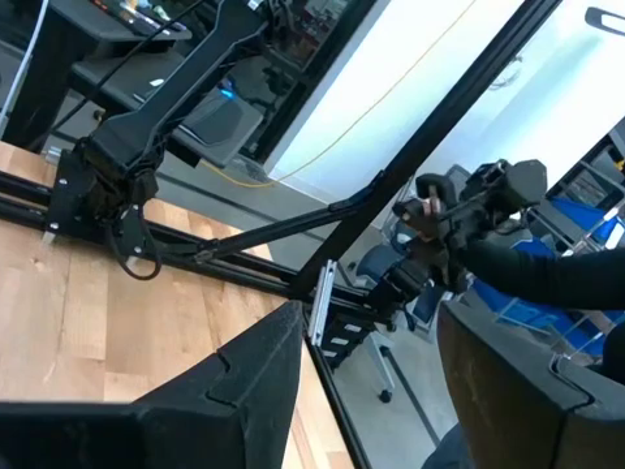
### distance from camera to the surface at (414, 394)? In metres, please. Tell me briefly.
The camera sees the surface at (414, 394) at a depth of 2.396 m.

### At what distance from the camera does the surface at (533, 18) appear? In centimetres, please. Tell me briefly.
In this image, the depth of the surface at (533, 18) is roughly 58.5 cm.

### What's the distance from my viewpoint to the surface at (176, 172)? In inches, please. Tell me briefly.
The surface at (176, 172) has a depth from the camera of 108.1 in.

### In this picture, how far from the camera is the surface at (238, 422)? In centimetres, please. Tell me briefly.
The distance between the lens and the surface at (238, 422) is 6.4 cm.

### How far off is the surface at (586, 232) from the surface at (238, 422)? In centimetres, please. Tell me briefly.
The surface at (586, 232) lies at a distance from the surface at (238, 422) of about 379.6 cm.

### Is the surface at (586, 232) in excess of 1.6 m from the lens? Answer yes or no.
Yes

